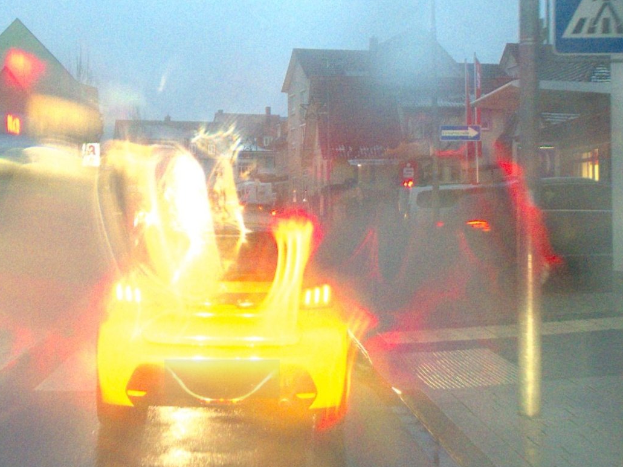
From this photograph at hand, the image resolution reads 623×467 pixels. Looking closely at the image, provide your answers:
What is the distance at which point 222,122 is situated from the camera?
6025mm

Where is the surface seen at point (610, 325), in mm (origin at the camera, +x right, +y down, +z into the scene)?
(3244, 954, 10954)

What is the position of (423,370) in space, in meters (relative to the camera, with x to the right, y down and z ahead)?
(1.01, 1.18, 9.00)

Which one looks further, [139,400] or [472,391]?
[472,391]

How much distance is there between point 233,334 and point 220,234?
28.0 inches

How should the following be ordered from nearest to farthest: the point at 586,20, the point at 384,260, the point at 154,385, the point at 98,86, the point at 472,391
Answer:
the point at 154,385, the point at 586,20, the point at 472,391, the point at 384,260, the point at 98,86

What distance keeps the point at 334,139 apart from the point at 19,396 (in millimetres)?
54828

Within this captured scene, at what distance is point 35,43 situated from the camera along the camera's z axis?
6792 centimetres

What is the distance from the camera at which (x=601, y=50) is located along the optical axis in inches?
274

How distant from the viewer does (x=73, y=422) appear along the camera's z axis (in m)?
5.87

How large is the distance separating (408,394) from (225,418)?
7.66 ft

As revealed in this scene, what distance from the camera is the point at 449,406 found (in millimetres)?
7403

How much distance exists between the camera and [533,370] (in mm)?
8645

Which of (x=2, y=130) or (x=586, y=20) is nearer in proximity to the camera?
(x=586, y=20)

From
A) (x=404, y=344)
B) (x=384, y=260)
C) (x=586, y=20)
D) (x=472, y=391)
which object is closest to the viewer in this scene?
(x=586, y=20)

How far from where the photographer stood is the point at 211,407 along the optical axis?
5936 millimetres

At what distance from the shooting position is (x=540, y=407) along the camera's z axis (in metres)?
7.00

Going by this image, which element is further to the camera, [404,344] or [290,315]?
[404,344]

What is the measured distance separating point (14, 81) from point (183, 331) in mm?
54662

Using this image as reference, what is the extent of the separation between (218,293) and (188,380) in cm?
54

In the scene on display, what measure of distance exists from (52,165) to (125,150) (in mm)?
14180

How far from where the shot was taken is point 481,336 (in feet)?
35.5

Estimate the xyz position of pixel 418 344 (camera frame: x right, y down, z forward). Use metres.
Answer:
(1.11, 1.11, 10.41)
